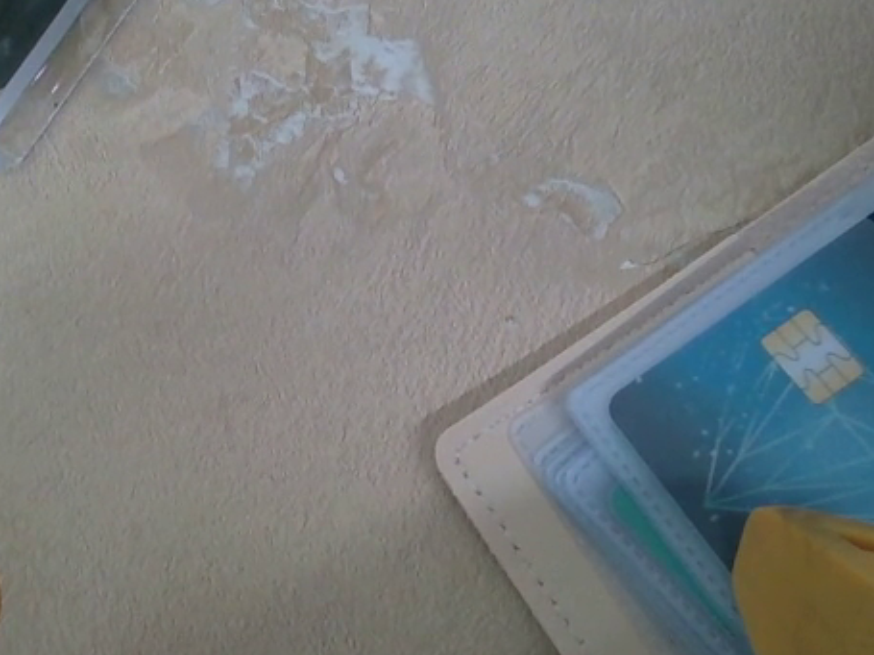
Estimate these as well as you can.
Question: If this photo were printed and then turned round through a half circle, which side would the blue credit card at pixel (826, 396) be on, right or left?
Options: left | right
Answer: left

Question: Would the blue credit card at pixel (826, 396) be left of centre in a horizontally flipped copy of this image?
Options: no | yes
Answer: yes

